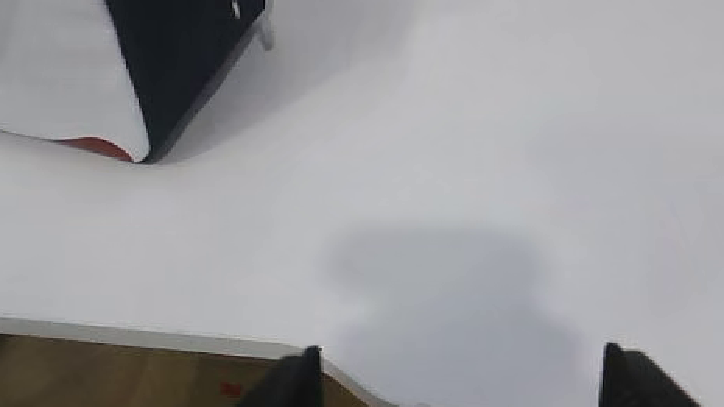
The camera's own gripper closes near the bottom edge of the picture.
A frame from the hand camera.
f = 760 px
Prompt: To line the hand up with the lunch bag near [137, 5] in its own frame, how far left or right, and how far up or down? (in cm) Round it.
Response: Move 14 centimetres left and 3 centimetres up.

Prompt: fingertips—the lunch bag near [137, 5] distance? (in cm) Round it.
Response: That's about 29 centimetres.

